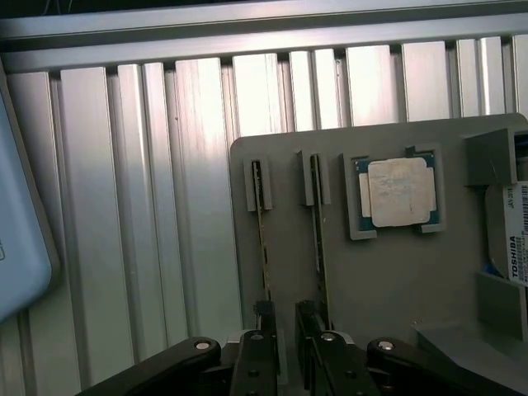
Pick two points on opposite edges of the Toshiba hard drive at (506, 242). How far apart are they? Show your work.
Real span: about 5.8 cm
Opposite edges: (506, 186), (506, 278)
Apparent span = 278 - 186 = 92 px
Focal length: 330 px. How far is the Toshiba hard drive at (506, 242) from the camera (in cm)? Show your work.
Distance from the camera = focal length * real span / apparent span = 330 * 5.8 / 92 = 20.8 cm
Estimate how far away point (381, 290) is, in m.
0.223
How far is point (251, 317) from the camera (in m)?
0.225
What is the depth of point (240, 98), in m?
0.227
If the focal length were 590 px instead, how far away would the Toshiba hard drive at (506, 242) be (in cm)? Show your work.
Distance from the camera = focal length * real span / apparent span = 590 * 5.8 / 92 = 37.2 cm
